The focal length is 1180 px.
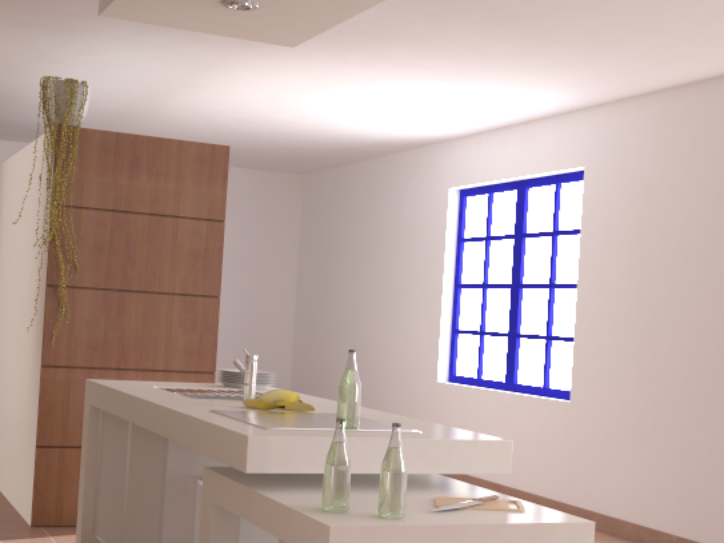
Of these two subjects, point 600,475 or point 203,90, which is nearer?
point 600,475

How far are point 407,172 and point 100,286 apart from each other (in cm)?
393

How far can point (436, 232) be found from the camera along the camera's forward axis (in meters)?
8.89

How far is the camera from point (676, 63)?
19.4ft

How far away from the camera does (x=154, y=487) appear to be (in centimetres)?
412

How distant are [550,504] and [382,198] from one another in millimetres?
3448

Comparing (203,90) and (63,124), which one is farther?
(203,90)

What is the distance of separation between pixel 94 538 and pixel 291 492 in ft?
6.89

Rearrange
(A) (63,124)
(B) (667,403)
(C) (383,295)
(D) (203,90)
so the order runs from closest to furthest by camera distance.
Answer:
(A) (63,124) → (B) (667,403) → (D) (203,90) → (C) (383,295)

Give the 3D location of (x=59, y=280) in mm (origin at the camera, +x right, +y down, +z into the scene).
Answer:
(-1507, 48, 5896)

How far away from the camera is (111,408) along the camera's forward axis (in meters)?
4.60

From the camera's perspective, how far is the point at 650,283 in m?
6.54

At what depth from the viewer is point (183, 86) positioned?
734cm

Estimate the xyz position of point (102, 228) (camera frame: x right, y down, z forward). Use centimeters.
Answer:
(-131, -21, 599)

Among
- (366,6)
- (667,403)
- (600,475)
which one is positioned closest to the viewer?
(366,6)

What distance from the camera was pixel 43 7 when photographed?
561cm

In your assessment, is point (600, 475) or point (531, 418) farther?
point (531, 418)

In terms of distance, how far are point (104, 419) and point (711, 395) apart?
3.06 metres

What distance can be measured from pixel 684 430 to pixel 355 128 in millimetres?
3475

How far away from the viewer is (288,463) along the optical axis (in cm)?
317

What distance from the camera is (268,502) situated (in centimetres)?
307

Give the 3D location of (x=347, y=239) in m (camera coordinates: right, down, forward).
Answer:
(-0.13, -0.28, 10.42)

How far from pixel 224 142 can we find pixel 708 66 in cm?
465
